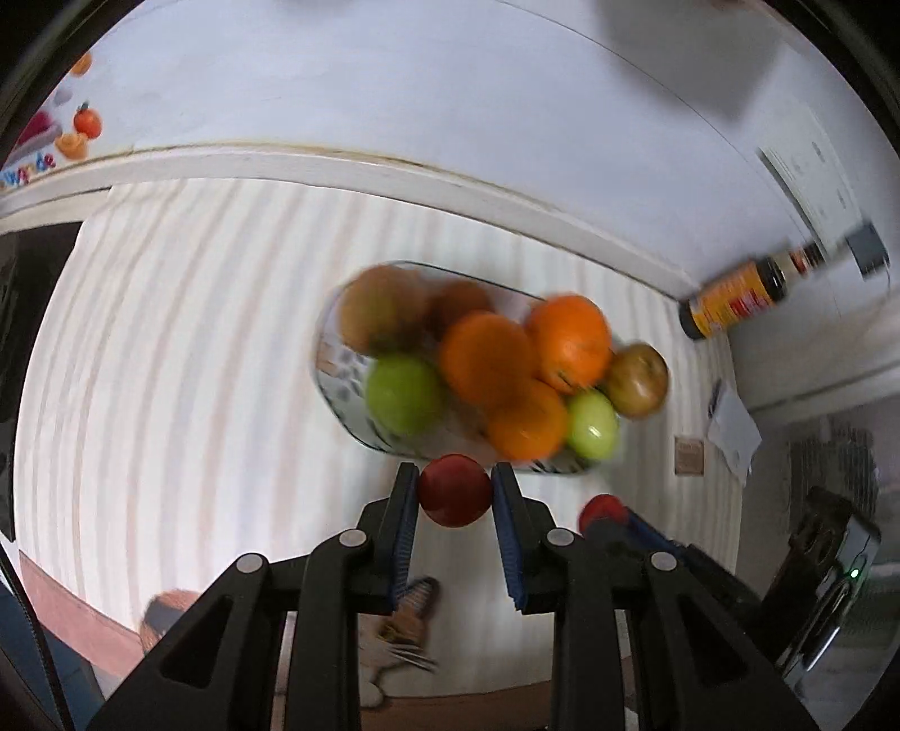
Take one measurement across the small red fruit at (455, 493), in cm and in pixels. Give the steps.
Actual size ≈ 2.7 cm
Opposite edges: (438, 458), (471, 524)
Apparent size = sqrt((471 - 438)^2 + (524 - 458)^2) = 74 px
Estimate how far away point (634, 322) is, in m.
0.379
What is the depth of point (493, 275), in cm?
33.0
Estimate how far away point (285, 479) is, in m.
0.230
